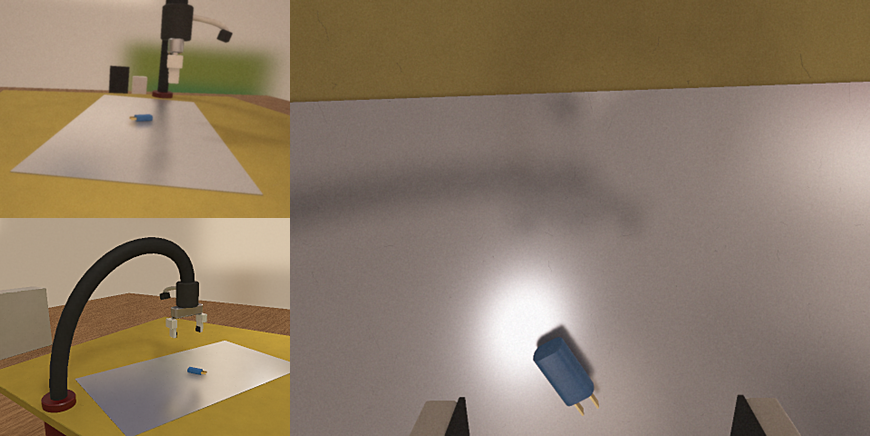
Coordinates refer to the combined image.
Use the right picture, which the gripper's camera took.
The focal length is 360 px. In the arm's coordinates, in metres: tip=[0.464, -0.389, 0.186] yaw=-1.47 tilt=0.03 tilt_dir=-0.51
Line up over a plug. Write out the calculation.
Plug: pixel (564, 373)
Spot straight below the gripper: (585, 278)
Offset right in the picture ≈ -0.014 m
Offset up in the picture ≈ -0.063 m
Picture right, in the arm's axes = (cos(yaw), sin(yaw)) = (cos(-1.47), sin(-1.47)) = (0.101, -0.995)
Picture up, in the arm's axes = (-sin(yaw), cos(yaw)) = (0.995, 0.101)
Move = offset right × picture right + offset up × picture up = -0.014 × (0.101, -0.995) + (-0.063) × (0.995, 0.101) = (-0.064, 0.008) m
New position = tip + move = (0.464, -0.389) + (-0.064, 0.008) = (0.400, -0.381) m
Length of the move = √((-0.064)² + 0.008²) = 0.064 m
Lined up before moving (within 0.02 m)? 0.064 ≥ 0.02, so no
